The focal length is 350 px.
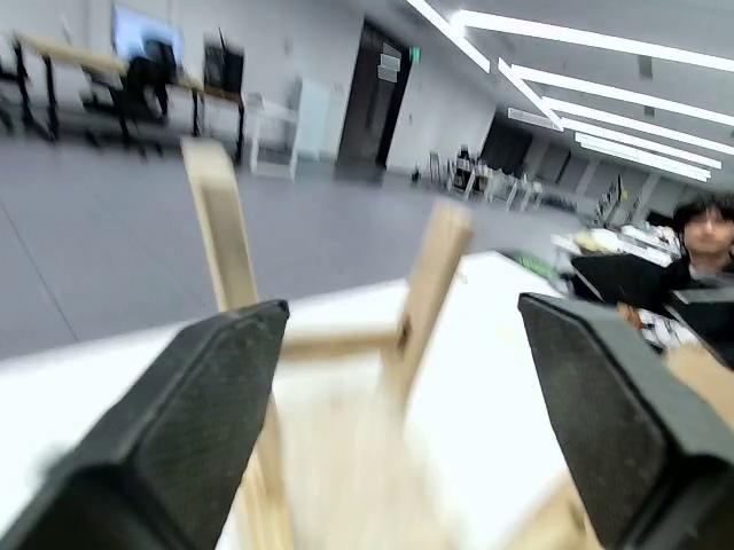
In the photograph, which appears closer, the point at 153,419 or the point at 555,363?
the point at 153,419

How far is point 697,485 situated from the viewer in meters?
0.05

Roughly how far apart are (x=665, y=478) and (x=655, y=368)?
0.02m

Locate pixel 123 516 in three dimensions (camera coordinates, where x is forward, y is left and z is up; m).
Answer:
(0.044, 0.033, -0.029)

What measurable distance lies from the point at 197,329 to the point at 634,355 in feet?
0.27

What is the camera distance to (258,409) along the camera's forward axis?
84 millimetres

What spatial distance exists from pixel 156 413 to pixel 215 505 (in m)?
0.03

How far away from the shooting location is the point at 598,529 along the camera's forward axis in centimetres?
6.5

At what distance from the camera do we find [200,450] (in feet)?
0.19

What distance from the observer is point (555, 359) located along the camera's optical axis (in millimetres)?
78

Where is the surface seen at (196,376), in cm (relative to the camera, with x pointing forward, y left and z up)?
(5.8, 3.1, -1.4)

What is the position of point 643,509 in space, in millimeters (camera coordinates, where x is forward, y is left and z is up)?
(53, -41, -33)

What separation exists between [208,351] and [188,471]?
1.9 centimetres

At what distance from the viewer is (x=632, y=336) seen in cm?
6.5

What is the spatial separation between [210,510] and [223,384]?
2.2cm

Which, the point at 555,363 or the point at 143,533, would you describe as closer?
the point at 143,533

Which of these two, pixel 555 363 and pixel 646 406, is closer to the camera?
pixel 646 406

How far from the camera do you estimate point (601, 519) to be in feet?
0.21

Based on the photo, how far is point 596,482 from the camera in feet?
0.21

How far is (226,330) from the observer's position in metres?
0.07
